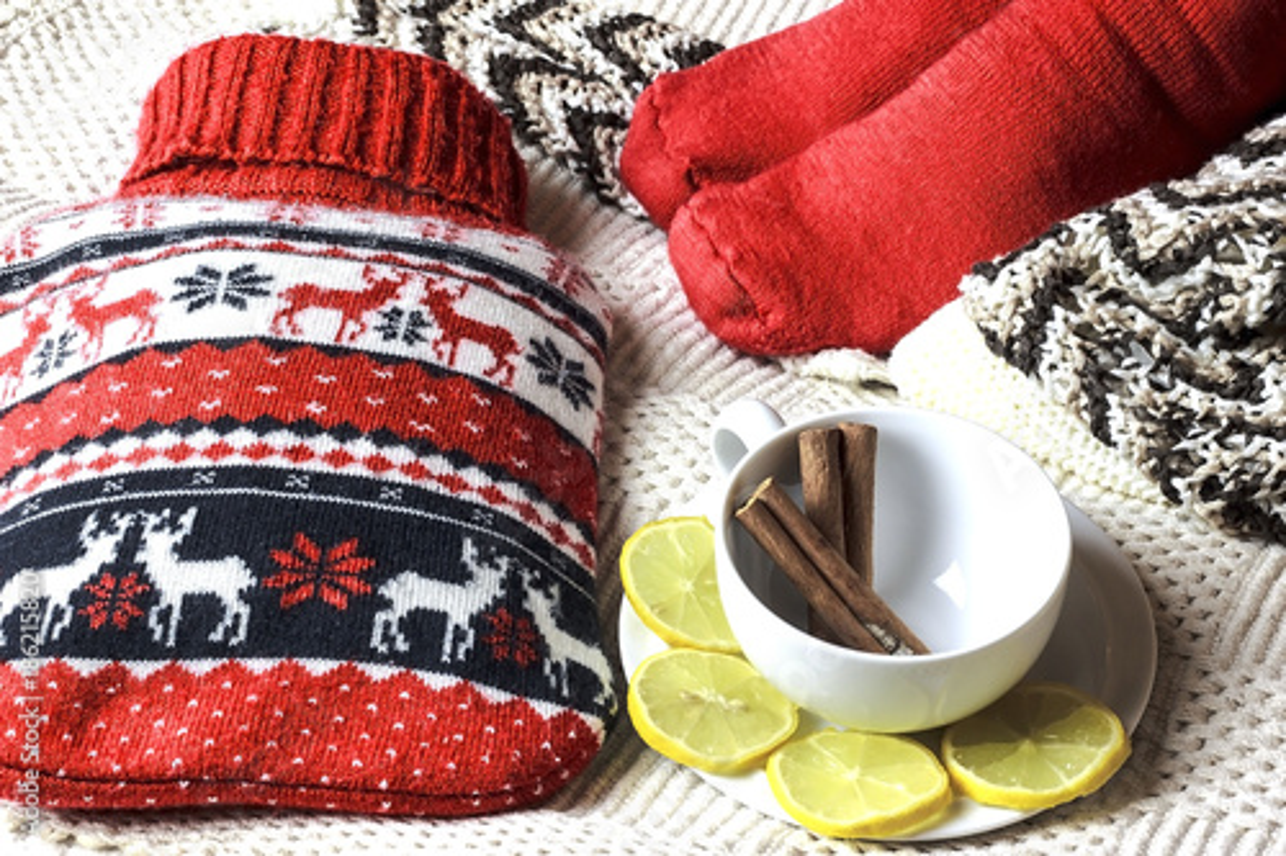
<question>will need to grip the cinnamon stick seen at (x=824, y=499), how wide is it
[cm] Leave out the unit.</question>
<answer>1.2</answer>
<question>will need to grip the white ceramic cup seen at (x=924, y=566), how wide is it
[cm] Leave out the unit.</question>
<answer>11.0</answer>
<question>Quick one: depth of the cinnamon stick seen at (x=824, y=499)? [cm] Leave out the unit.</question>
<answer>66.6</answer>
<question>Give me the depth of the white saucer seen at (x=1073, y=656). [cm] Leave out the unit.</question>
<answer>67.4</answer>
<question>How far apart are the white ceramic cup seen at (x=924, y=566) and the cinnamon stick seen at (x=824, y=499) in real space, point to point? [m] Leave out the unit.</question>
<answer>0.063</answer>
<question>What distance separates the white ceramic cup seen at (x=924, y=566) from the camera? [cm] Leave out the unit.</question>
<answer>71.3</answer>
